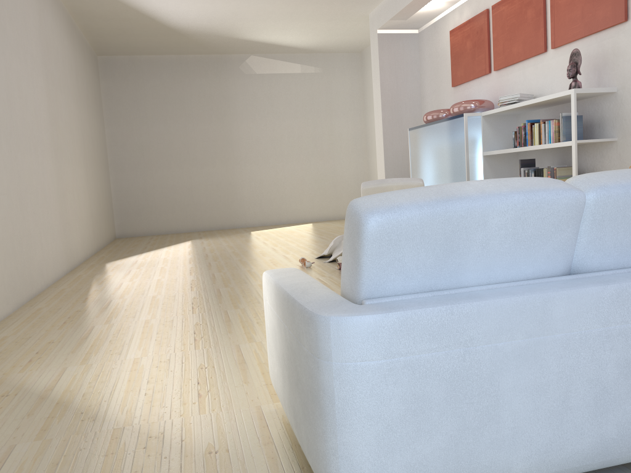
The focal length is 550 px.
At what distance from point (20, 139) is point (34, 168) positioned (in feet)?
1.54

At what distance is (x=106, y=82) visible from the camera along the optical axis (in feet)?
35.2

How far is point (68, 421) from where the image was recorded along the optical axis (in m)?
2.17

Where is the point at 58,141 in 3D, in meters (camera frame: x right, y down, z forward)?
(-3.09, -1.15, 6.57)

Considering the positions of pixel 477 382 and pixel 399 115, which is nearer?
pixel 477 382

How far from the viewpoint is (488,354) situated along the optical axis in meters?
1.34

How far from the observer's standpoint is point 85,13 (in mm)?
8105

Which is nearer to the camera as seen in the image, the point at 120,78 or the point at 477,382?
the point at 477,382

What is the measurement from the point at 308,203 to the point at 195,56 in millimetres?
3795

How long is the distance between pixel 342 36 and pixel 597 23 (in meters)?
5.93

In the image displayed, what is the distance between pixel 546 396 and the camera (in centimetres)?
139

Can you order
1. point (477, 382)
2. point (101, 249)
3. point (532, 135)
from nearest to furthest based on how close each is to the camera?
point (477, 382), point (532, 135), point (101, 249)

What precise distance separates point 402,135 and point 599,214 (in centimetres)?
775

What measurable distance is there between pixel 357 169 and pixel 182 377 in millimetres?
9823

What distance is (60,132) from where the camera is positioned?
672 centimetres

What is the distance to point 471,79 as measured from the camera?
24.3ft

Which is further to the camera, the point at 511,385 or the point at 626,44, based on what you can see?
the point at 626,44

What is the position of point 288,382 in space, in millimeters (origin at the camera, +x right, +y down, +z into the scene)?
(-85, 453, 1691)

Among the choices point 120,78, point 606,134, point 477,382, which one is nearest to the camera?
point 477,382

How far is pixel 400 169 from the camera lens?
908cm

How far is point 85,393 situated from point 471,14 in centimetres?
686

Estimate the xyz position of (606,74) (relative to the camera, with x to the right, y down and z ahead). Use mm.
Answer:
(2734, -1528, 5141)

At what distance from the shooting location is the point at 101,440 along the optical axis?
6.52ft
